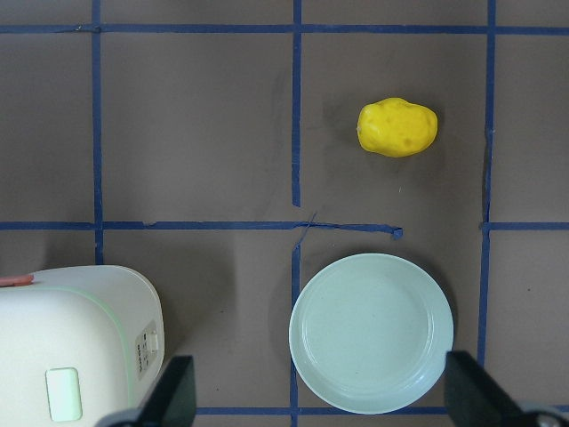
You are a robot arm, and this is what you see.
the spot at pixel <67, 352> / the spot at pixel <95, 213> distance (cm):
21.9
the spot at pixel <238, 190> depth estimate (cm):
51.2
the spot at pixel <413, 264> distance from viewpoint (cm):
49.2
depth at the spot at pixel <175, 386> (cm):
12.3
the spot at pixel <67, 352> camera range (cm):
33.4
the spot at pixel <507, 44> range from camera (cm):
50.3
